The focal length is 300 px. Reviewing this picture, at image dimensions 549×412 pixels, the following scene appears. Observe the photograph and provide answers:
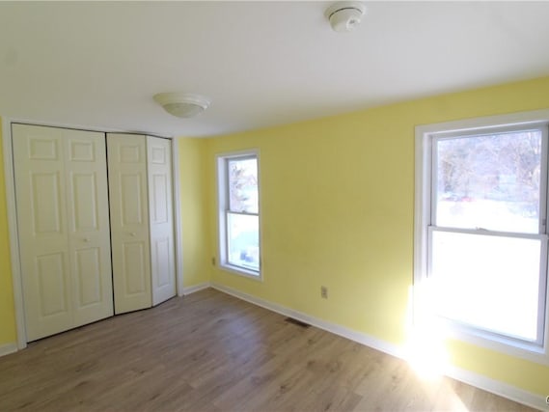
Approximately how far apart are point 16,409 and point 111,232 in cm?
178

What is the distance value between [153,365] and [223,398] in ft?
2.57

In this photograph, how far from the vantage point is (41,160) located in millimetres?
2943

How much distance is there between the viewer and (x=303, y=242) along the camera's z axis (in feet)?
10.9

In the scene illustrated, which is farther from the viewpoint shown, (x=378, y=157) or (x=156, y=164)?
(x=156, y=164)

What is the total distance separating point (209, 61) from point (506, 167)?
2.15 m

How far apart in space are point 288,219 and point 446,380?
2038 mm

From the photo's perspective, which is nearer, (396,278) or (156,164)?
(396,278)

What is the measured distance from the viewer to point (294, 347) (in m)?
2.79

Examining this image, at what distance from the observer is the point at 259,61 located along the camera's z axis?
5.21 ft

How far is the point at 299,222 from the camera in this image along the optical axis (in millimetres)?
3323

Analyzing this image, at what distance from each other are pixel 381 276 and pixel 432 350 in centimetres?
70

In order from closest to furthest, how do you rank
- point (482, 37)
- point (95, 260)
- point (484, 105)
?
point (482, 37)
point (484, 105)
point (95, 260)

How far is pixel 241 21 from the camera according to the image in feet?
3.96

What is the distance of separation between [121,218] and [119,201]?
0.21 metres

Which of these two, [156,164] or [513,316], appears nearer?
[513,316]

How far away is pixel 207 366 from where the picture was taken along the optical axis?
2546 millimetres

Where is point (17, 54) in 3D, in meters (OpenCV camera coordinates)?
(-1.26, -0.74, 1.46)

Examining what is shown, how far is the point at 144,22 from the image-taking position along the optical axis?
3.94 ft

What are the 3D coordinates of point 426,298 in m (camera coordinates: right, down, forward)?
(1.28, 0.78, 2.47)

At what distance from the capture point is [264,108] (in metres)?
2.60

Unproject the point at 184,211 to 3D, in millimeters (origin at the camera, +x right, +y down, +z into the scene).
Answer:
(-1263, 81, 4162)

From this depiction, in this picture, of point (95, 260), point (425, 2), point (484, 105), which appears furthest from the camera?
point (95, 260)
